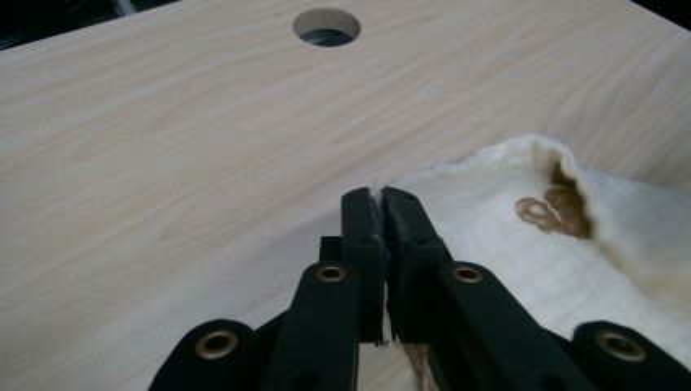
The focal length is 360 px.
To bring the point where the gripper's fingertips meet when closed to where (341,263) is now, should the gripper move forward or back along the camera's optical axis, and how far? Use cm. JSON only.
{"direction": "back", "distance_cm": 3.7}

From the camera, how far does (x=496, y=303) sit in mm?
64

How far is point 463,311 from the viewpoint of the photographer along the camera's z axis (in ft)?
0.20

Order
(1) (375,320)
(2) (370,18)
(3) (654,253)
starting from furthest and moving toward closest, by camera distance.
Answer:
(2) (370,18)
(3) (654,253)
(1) (375,320)

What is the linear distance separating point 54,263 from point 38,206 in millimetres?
34

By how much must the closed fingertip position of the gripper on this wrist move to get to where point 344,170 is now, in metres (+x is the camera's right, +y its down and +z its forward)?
(-0.010, -0.021, 0.077)

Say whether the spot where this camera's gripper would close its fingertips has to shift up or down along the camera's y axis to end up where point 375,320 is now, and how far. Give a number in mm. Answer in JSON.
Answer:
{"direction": "down", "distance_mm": 21}

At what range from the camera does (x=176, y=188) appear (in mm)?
178

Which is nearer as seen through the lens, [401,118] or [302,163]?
[302,163]

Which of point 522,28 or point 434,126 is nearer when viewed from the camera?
point 434,126

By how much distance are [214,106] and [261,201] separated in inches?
2.91

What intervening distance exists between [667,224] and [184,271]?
232 millimetres

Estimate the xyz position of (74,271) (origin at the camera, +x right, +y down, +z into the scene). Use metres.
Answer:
(-0.118, 0.033, 0.153)

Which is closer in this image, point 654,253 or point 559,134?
point 654,253

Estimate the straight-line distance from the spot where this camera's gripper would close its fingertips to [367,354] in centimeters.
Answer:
6.3

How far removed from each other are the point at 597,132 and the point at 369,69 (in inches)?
5.82

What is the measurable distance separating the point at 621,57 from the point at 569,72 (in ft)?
0.17

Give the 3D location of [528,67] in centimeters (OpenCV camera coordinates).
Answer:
(12.8, -9.0, 24.6)

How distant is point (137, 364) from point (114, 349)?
0.038ft

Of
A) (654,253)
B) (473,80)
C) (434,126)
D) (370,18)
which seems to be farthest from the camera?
(370,18)

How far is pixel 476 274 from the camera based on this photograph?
7.4cm

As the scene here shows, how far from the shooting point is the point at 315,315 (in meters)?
0.06

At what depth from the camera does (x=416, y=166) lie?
194 millimetres

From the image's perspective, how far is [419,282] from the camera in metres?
0.08

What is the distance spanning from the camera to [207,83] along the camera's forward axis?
0.720 feet

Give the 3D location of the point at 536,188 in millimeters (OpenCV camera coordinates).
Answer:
(101, -4, 186)

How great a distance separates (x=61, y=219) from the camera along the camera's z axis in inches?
6.52
